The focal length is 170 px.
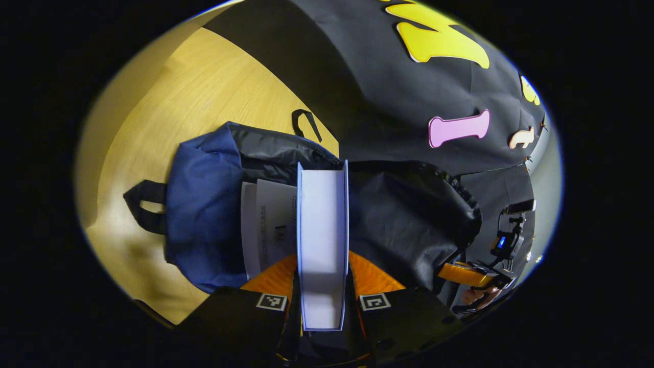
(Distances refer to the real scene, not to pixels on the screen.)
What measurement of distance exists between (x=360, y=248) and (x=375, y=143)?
0.534 metres

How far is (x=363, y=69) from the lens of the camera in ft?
0.953

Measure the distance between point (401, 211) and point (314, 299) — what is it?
163 millimetres

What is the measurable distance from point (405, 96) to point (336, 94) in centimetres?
19.6

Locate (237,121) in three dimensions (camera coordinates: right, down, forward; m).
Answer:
(-0.156, -0.128, 0.237)

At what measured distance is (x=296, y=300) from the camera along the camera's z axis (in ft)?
0.230

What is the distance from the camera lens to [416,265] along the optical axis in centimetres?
17.1

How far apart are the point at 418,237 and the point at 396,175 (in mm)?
102

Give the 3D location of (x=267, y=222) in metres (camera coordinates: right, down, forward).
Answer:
(-0.071, 0.051, 0.186)

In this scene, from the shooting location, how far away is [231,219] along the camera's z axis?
18.5cm

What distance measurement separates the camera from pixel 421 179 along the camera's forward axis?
18.8cm

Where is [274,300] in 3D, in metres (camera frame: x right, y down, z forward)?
(-0.027, 0.068, 0.061)

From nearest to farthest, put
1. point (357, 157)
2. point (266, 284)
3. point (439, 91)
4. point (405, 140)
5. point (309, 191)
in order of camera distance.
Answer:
point (266, 284) → point (309, 191) → point (439, 91) → point (405, 140) → point (357, 157)

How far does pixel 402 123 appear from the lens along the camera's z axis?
46.7cm

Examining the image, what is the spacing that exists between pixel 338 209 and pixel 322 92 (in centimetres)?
41.7

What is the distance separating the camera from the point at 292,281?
0.092 meters

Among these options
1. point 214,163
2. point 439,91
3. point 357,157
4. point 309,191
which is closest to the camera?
point 309,191

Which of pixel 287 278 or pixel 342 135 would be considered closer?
pixel 287 278

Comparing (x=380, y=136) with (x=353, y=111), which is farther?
(x=380, y=136)

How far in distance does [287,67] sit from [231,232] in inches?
16.80

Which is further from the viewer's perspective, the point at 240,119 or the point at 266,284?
the point at 240,119

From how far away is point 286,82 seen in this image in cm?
35.5

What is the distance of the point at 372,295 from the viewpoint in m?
0.068
